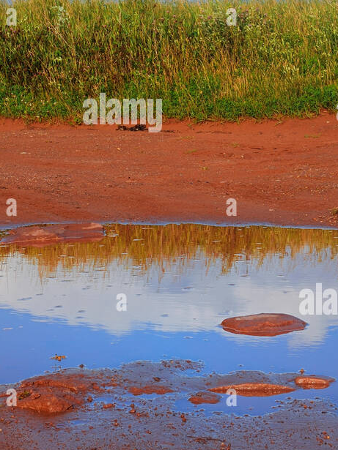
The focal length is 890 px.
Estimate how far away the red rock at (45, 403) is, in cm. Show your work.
Edges: (17, 400), (73, 407)
Actual span ≈ 28.9 cm
Apparent span = sqrt((73 - 17)^2 + (407 - 400)^2) = 56 px
Distance from the camera = focal length * actual span / apparent span = 890 * 28.9 / 56 = 459.3 cm
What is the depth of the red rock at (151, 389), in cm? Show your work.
Edges: (128, 390), (172, 389)
Actual span ≈ 23.2 cm
Apparent span = sqrt((172 - 128)^2 + (390 - 389)^2) = 44 px
Distance from the camera = focal length * actual span / apparent span = 890 * 23.2 / 44 = 469.3 cm
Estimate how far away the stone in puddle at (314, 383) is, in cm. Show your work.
Edges: (293, 382), (333, 382)
Actual span ≈ 21.1 cm
Apparent span = 333 - 293 = 40 px
Distance from the camera = focal length * actual span / apparent span = 890 * 21.1 / 40 = 469.5 cm
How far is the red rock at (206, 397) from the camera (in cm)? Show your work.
Edges: (188, 398), (220, 398)
Actual span ≈ 16.5 cm
Apparent span = 220 - 188 = 32 px
Distance from the camera = focal length * actual span / apparent span = 890 * 16.5 / 32 = 458.9 cm
